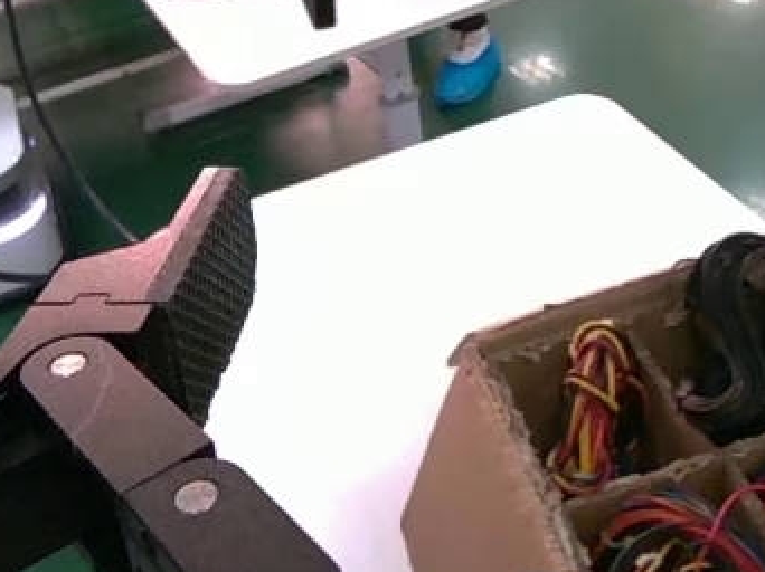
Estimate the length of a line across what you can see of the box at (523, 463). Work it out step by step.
Physical size ≈ 18.1 cm
Edges: (404, 537), (689, 360)
Apparent size = √((689 - 404)² + (537 - 360)²) = 335 px
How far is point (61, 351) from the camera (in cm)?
10.2
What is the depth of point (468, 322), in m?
0.86
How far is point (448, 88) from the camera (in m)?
2.39
